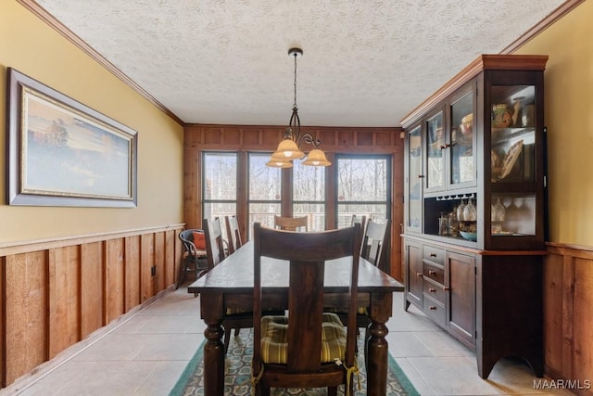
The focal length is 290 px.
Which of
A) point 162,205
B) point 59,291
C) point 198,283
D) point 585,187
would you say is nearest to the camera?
point 198,283

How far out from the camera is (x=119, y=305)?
2.83 metres

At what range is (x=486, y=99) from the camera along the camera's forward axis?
1974 millimetres

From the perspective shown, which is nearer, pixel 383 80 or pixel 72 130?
pixel 72 130

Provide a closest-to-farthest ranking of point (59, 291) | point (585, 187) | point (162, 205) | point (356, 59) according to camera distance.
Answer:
point (585, 187), point (59, 291), point (356, 59), point (162, 205)

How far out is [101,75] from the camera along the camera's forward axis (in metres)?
2.56

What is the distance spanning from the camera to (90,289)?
2432mm

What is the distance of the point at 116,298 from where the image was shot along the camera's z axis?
2.77 metres

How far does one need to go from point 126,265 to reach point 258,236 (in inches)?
96.3

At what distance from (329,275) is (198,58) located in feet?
7.06

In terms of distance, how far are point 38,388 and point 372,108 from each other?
4033 mm

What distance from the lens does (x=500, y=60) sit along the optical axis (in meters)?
1.95

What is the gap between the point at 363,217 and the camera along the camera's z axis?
229cm

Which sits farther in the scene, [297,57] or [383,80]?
[383,80]

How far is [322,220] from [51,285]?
347 centimetres

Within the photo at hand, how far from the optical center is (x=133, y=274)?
3.08 meters

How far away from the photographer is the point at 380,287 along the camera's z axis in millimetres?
1382

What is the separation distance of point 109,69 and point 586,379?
13.7 feet

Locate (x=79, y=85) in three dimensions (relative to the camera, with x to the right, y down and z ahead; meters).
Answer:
(-1.74, -0.90, 2.31)

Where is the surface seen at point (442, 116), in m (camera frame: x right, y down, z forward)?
(1.27, -0.71, 2.52)

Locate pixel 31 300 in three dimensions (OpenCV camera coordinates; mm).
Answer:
(-1730, 670, 1882)

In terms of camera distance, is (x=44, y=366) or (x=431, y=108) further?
(x=431, y=108)

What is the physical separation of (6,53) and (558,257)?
12.0 ft
